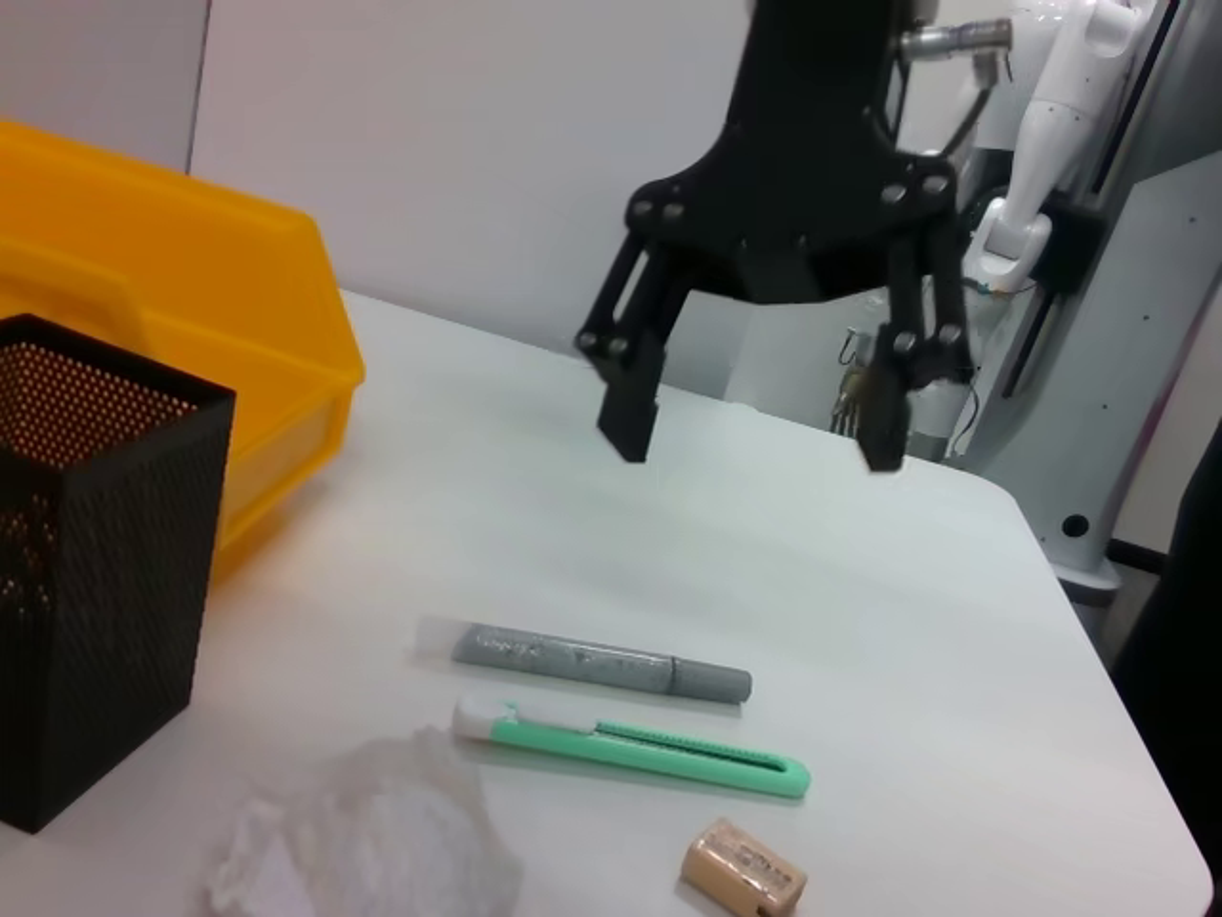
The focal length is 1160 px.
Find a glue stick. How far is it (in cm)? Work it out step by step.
Position in the image: (602, 663)
Edges: (417, 635), (750, 688)
Size in the image = sqrt((750 - 417)^2 + (688 - 635)^2) = 337 px
Physical size: about 13.0 cm
Depth = focal length * physical size / size in the image = 1160 * 13.0 / 337 = 44.7 cm
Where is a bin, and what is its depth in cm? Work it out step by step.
Position in the image: (172, 306)
Edges: (51, 135), (318, 471)
Size in the image = sqrt((318 - 51)^2 + (471 - 135)^2) = 429 px
Physical size: about 18.2 cm
Depth = focal length * physical size / size in the image = 1160 * 18.2 / 429 = 49.2 cm
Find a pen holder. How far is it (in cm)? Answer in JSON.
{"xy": [96, 574], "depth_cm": 29.4}
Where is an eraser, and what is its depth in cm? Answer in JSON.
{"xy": [743, 868], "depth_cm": 35.1}
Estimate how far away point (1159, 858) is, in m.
0.44
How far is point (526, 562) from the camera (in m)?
0.52
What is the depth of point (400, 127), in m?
0.78
